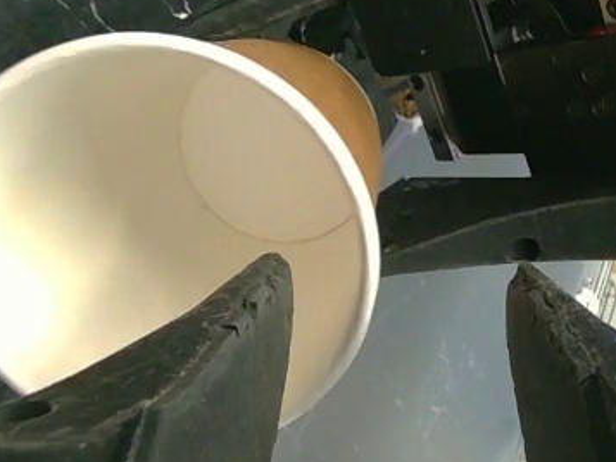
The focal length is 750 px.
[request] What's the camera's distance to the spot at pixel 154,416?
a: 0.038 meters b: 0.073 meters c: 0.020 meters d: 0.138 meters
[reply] b
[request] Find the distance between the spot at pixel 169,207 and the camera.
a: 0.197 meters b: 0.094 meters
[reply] a
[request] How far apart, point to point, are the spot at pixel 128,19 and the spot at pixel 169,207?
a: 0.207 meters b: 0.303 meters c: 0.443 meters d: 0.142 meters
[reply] a
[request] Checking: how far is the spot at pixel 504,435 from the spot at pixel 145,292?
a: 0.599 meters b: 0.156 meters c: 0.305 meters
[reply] a
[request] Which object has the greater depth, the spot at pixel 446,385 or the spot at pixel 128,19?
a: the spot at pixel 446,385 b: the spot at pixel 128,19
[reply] a
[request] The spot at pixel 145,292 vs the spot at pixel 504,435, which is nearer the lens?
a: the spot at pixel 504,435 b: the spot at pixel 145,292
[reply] b
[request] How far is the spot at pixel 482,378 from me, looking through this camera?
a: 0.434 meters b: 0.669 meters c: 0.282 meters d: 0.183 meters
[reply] b
